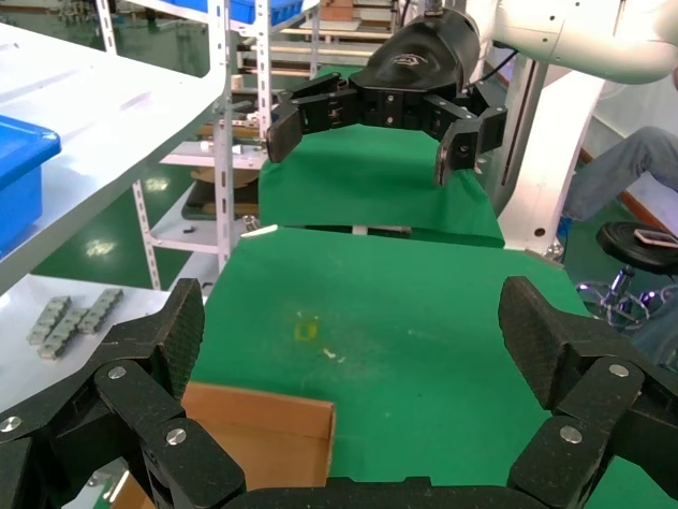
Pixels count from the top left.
<question>Estimate how far from the lens point column 421, row 460 is.</question>
<answer>508 mm</answer>
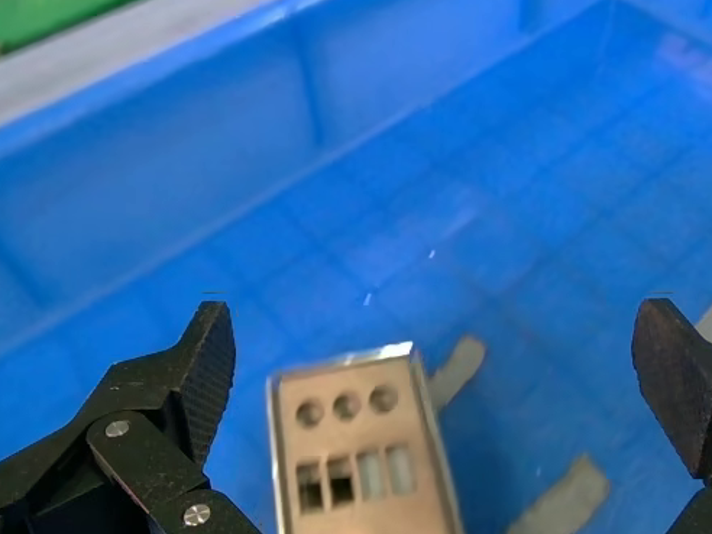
<question>Estimate how far from the lens point column 362, row 149 is.</question>
<answer>312 mm</answer>
